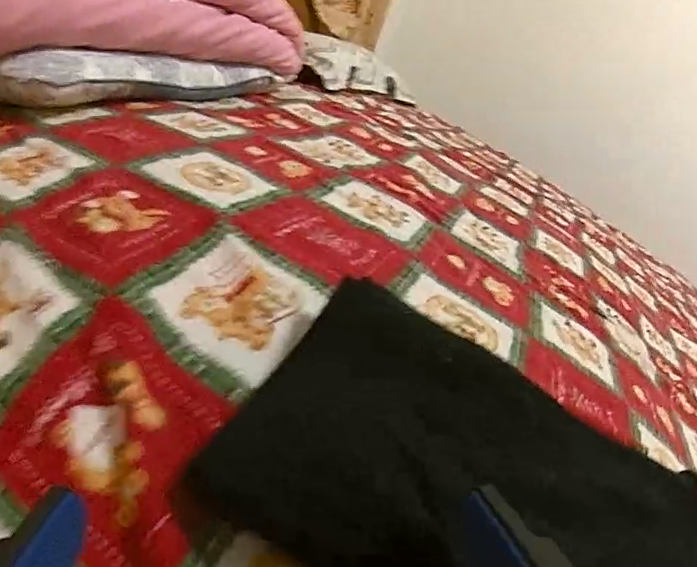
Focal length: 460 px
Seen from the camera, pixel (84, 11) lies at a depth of 319 mm.
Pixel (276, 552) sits 131 mm from the camera.
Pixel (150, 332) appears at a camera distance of 176 mm.
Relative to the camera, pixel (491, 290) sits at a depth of 344 mm.
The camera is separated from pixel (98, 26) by 342 mm.
